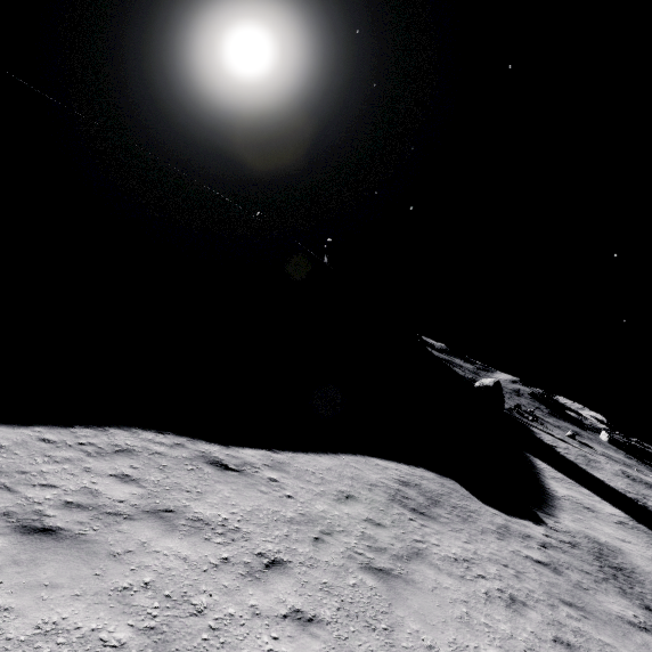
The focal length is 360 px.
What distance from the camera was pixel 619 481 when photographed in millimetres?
31401

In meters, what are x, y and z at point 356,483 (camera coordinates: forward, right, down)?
(11.05, 0.88, 4.85)

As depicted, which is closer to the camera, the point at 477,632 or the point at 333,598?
the point at 333,598

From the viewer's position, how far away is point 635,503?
26871 mm

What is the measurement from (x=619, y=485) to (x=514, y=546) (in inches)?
1041

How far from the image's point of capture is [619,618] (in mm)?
9780

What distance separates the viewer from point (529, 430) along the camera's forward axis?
39970 millimetres

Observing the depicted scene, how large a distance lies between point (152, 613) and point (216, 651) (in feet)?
3.03

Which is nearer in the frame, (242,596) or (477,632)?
(242,596)

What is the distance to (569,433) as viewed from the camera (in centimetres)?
6790

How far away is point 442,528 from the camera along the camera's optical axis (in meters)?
10.5

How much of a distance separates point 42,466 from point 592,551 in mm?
19020

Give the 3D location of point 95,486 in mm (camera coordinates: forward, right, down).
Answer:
(6406, -4189, 2940)

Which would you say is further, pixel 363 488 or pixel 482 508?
pixel 482 508

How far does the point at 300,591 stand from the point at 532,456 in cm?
3062

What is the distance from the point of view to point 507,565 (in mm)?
9866

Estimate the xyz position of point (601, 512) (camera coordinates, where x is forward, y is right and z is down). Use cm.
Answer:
(2254, 1640, 1131)

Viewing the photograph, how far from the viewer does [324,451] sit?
41.8 ft

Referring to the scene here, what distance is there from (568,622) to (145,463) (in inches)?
392

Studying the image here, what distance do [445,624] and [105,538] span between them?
583cm

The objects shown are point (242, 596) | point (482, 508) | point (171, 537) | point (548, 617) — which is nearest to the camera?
point (242, 596)

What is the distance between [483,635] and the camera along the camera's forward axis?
6532mm

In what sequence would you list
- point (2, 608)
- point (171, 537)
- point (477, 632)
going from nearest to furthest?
point (2, 608)
point (171, 537)
point (477, 632)
